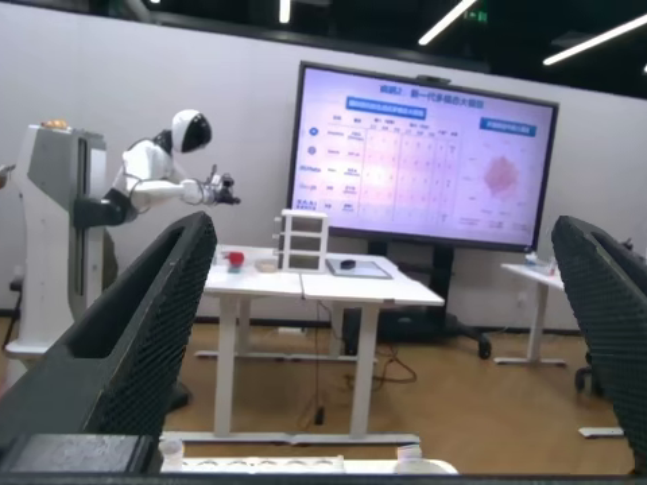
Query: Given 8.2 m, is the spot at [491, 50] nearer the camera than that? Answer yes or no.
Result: Yes.
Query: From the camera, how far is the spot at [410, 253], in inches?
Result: Approx. 138.8 in.
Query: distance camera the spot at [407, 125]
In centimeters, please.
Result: Approx. 318.1 cm.
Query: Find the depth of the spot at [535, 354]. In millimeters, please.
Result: Approx. 3082 mm.
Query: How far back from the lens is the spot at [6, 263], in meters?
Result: Approx. 3.333 m.
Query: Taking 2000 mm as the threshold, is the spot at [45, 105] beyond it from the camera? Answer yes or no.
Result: Yes.
